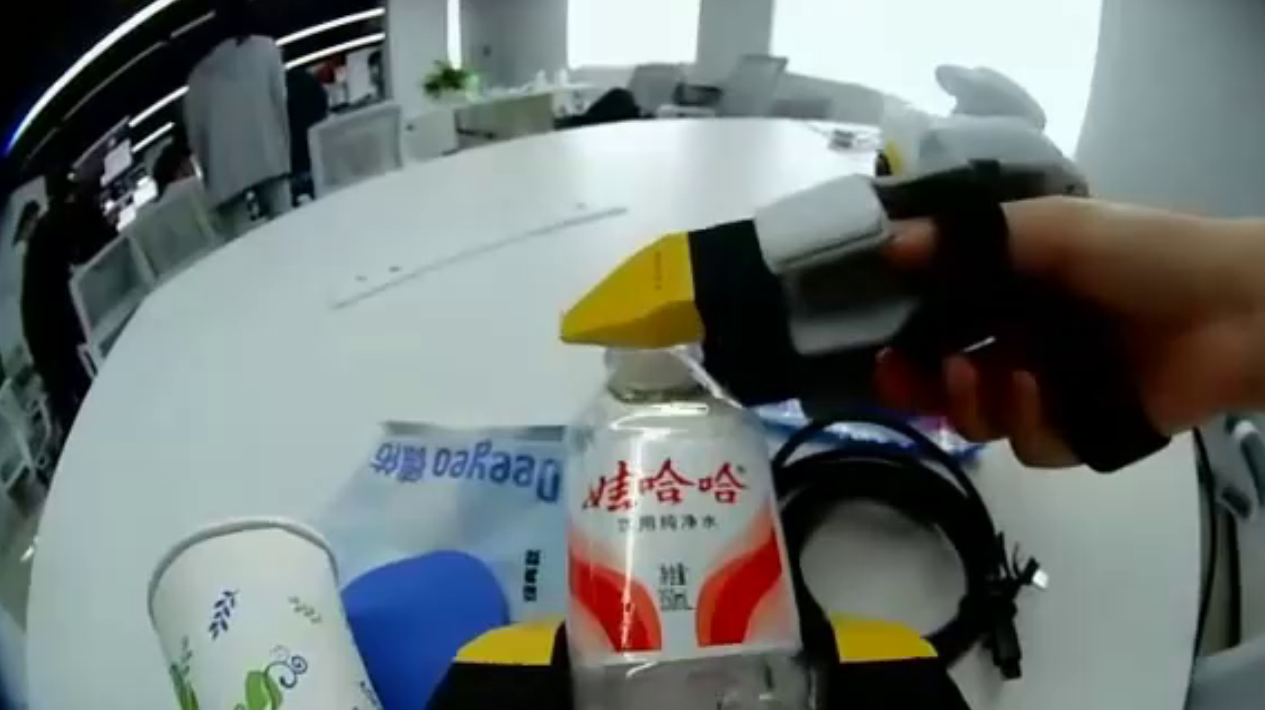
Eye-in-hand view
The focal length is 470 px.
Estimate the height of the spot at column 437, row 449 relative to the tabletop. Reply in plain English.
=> It's 1.8 centimeters up.
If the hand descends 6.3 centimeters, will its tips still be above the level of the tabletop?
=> no
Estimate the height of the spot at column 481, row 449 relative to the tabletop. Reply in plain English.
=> It's 2.1 centimeters up.
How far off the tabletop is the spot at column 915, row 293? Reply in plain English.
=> It's 10.2 centimeters up.
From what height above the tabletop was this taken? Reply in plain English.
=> It's 15.1 centimeters up.
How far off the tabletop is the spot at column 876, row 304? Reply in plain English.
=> Its height is 9.6 centimeters.
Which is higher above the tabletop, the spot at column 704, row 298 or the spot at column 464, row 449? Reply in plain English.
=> It's the spot at column 704, row 298.
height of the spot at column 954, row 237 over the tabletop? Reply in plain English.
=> Its height is 12.0 centimeters.
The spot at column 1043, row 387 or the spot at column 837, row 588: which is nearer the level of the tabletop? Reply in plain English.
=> It's the spot at column 837, row 588.
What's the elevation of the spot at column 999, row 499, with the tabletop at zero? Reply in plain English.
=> It's 0.0 centimeters up.
